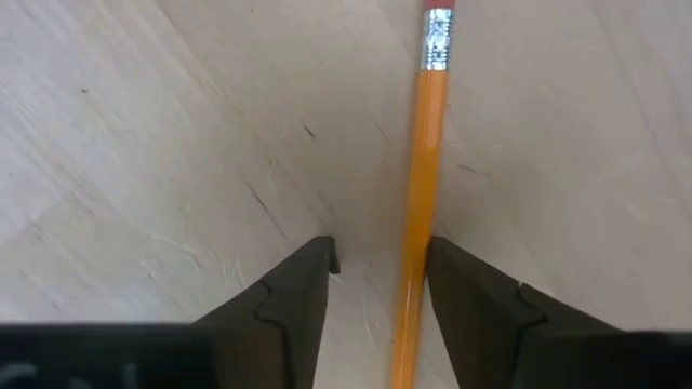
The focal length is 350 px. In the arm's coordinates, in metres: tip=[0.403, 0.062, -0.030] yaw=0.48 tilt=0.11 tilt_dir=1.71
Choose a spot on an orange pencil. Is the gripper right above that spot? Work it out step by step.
Orange pencil: at (420, 205)
Going straight down, the gripper lands at: (378, 252)
Gap right in the image ≈ 0.007 m
Gap up in the image ≈ 0.020 m
Image right, in the arm's axes = (cos(yaw), sin(yaw)) = (cos(0.48), sin(0.48)) = (0.887, 0.462)
Image up, in the arm's axes = (-sin(yaw), cos(yaw)) = (-0.462, 0.887)
Move = gap right · image right + gap up · image up = 0.007 · (0.887, 0.462) + 0.020 · (-0.462, 0.887) = (-0.003, 0.021) m
Target = tip + move = (0.403, 0.062) + (-0.003, 0.021) = (0.400, 0.083) m
Length of the move = √((-0.003)² + 0.021²) = 0.021 m
Lined up (within 0.02 m)? 0.021 ≥ 0.02, so no
